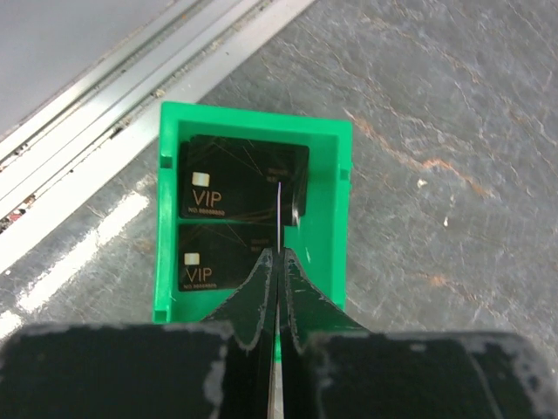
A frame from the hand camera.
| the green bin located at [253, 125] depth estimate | 228 mm |
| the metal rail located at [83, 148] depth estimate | 284 mm |
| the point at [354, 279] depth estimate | 337 mm |
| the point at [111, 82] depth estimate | 290 mm |
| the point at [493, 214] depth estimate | 377 mm |
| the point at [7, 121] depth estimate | 274 mm |
